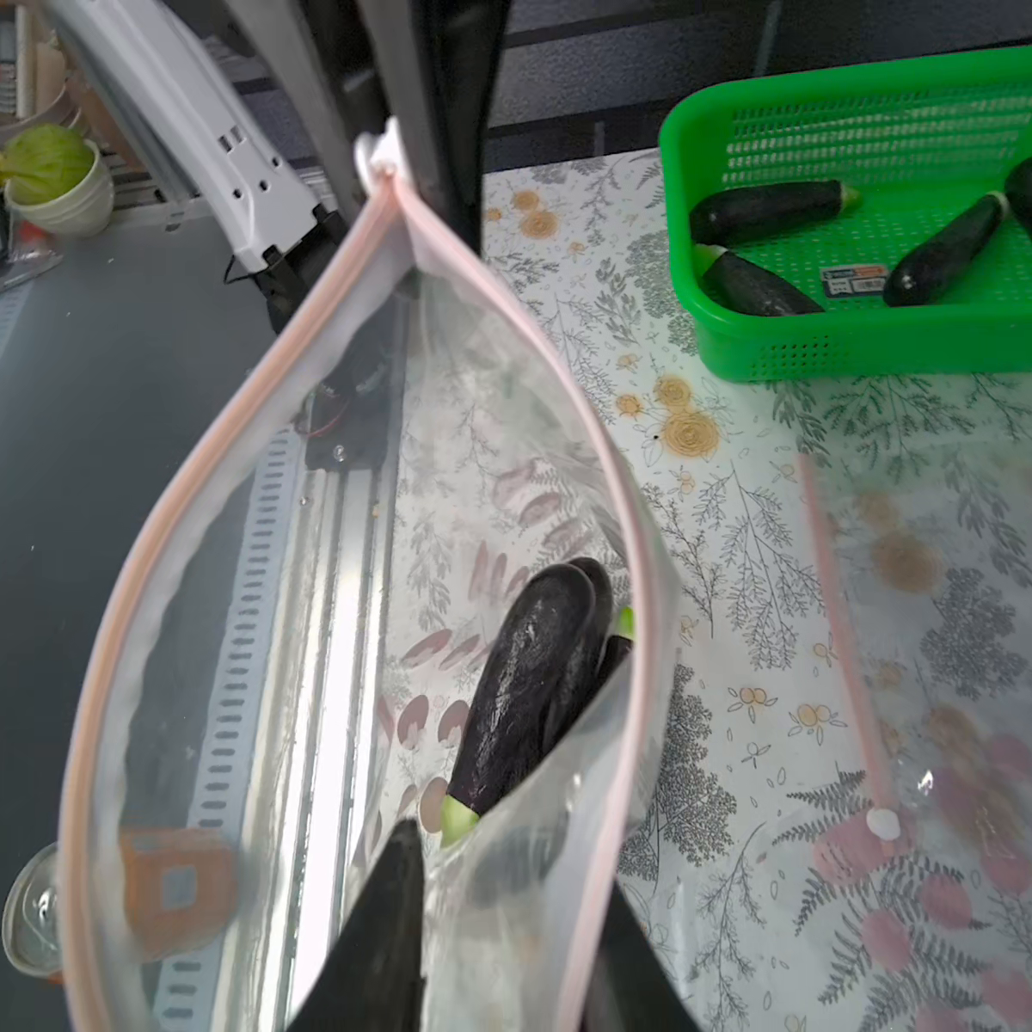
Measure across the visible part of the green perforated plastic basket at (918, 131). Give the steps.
Real size: about 25.4 cm
Opposite edges: (962, 54), (995, 370)
Size in pixels = sqrt((995 - 962)^2 + (370 - 54)^2) = 318 px
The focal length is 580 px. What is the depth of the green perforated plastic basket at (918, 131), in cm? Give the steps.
Distance from the camera = focal length * real size / size in pixels = 580 * 25.4 / 318 = 46.3 cm
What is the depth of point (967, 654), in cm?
37.7
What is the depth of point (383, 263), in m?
0.112
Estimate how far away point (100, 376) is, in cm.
60.8
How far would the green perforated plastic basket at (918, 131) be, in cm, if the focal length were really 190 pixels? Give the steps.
Distance from the camera = focal length * real size / size in pixels = 190 * 25.4 / 318 = 15.2 cm
